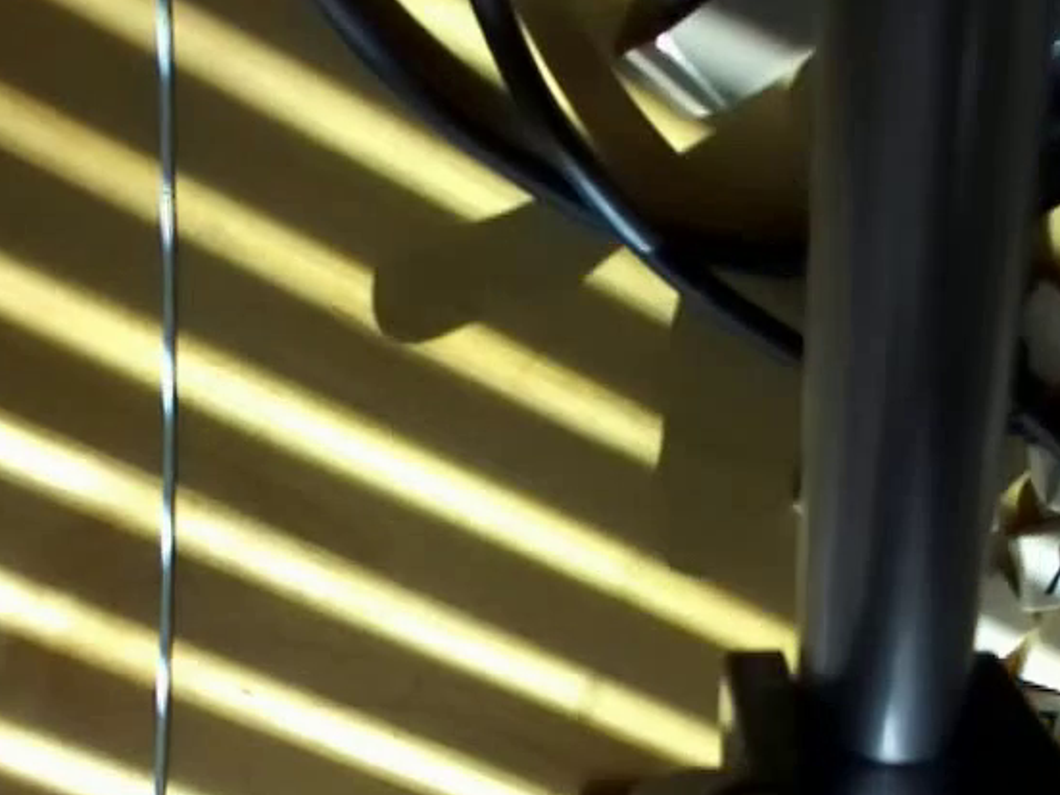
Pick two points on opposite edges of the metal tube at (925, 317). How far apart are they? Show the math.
Actual span ≈ 1.8 cm
Opposite edges: (810, 314), (1016, 321)
Apparent span = √((1016 − 810)² + (321 − 314)²) = 206 px
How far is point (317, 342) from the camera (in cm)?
28.6
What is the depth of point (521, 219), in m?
0.290
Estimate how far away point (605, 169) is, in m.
0.292
